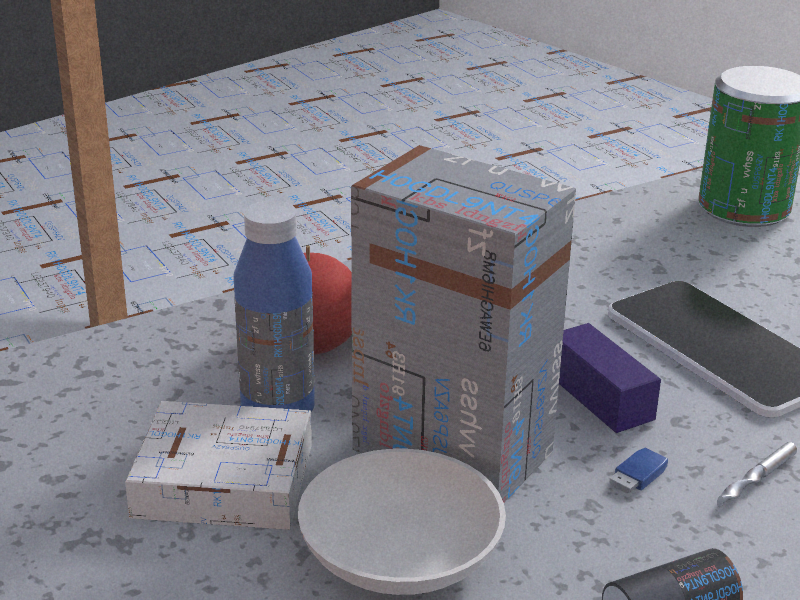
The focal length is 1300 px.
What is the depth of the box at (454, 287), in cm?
72.0
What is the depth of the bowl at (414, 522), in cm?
66.6
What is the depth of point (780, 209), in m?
1.03
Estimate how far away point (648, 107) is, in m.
3.68
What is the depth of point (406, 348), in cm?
71.0
